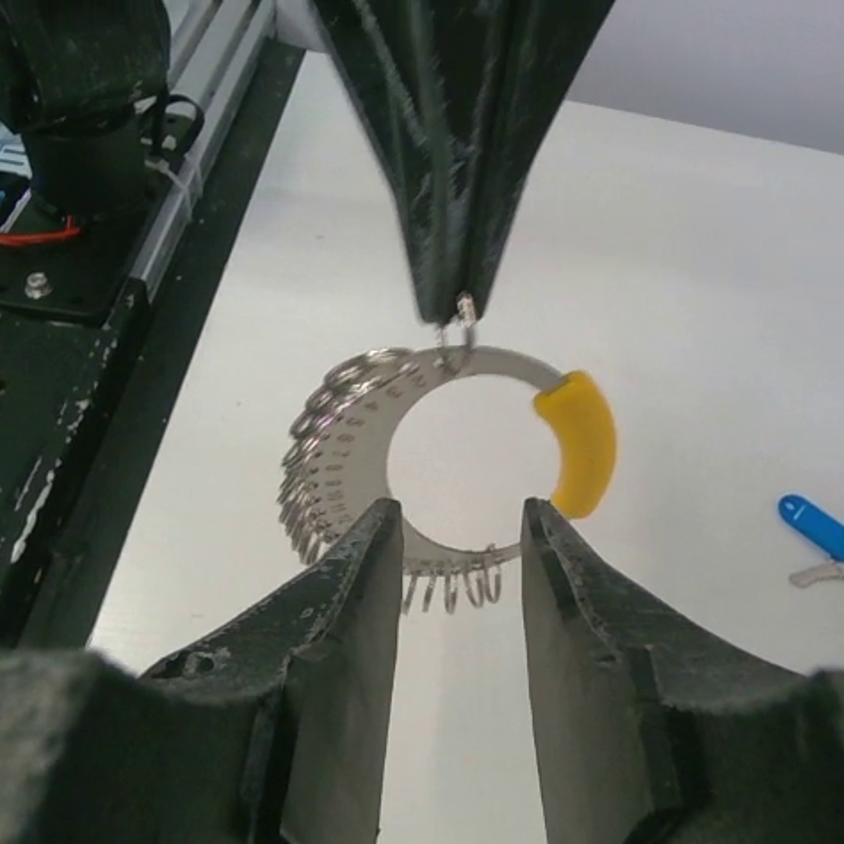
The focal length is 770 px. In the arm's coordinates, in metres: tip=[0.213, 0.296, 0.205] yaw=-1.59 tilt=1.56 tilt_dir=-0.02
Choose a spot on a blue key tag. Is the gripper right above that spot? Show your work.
Blue key tag: pixel (827, 533)
Where the gripper would land: (391, 777)
Offset right in the picture: about 0.227 m
Offset up in the picture: about 0.129 m
Picture right, in the arm's axes = (cos(yaw), sin(yaw)) = (cos(-1.59), sin(-1.59)) = (-0.019, -1.000)
Picture up, in the arm's axes = (-sin(yaw), cos(yaw)) = (1.000, -0.019)
Move = offset right * picture right + offset up * picture up = 0.227 * (-0.019, -1.000) + 0.129 * (1.000, -0.019) = (0.125, -0.229) m
New position = tip + move = (0.213, 0.296) + (0.125, -0.229) = (0.338, 0.067) m
Length of the move = sqrt(0.125^2 + (-0.229)^2) = 0.261 m
Lined up (within 0.02 m)? 0.261 >= 0.02, so no
